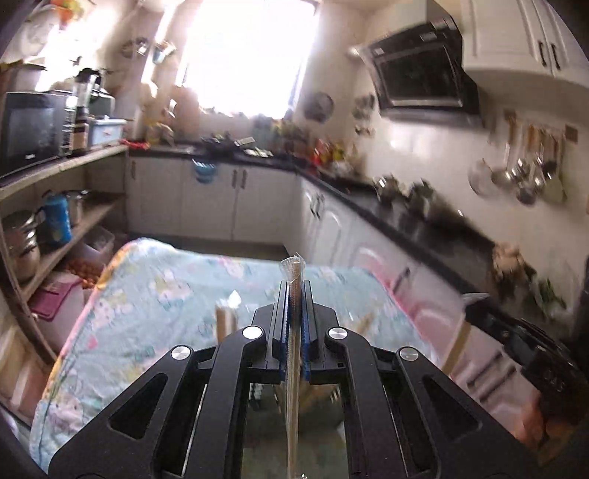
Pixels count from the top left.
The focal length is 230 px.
Estimate depth: the point at 130,366.
[A] 0.39 m
[B] 0.26 m
[C] 0.17 m
B

Could you estimate how far the point at 416,344 is from the camera?
[A] 0.96 m
[B] 0.45 m
B

the point at 275,102 vs the point at 185,217, which is further away
[A] the point at 275,102
[B] the point at 185,217
A

depth of the point at 214,84
[A] 1.66 m
[B] 2.51 m
A

